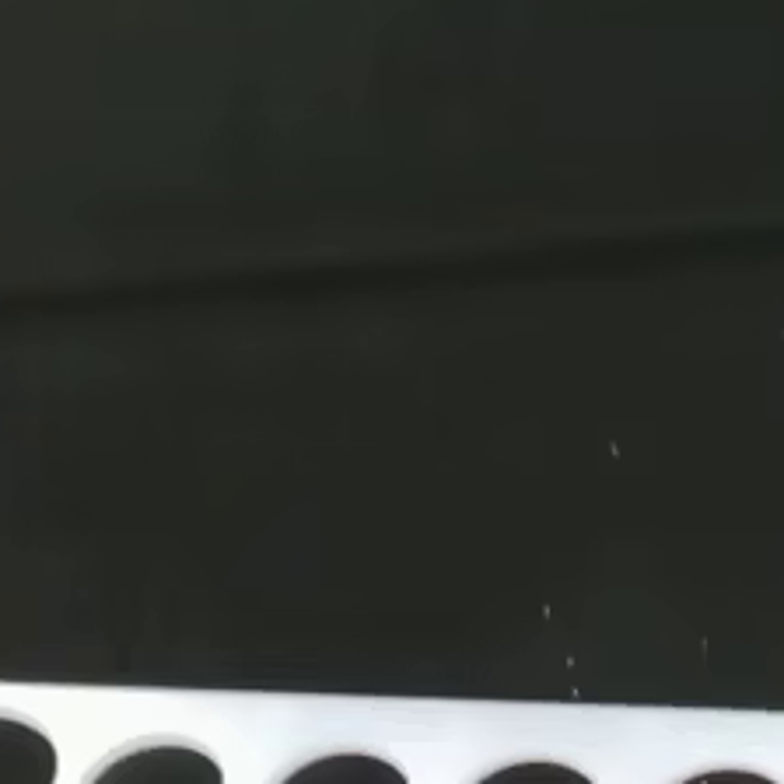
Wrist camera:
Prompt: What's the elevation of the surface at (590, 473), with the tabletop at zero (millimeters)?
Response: Approx. 0 mm.

